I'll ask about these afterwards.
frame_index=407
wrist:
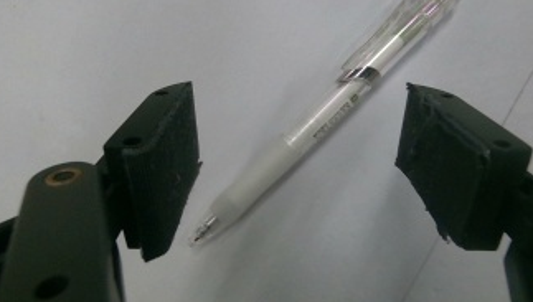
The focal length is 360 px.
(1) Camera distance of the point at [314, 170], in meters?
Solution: 0.140
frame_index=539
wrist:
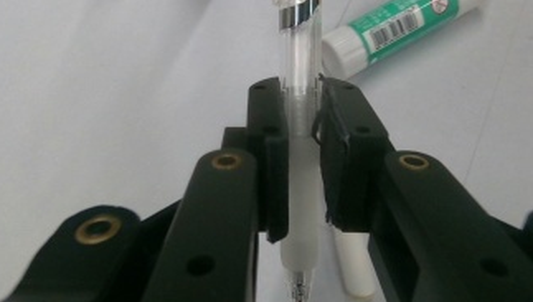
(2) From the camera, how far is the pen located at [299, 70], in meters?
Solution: 0.090
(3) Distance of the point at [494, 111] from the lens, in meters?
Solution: 0.183
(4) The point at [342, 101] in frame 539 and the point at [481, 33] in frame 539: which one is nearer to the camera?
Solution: point at [342, 101] in frame 539
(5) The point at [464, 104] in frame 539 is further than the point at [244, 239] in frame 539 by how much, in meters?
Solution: 0.125
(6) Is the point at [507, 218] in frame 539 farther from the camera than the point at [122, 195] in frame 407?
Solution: Yes.
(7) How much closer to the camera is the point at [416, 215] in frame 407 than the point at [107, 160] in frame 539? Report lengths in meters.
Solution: 0.060
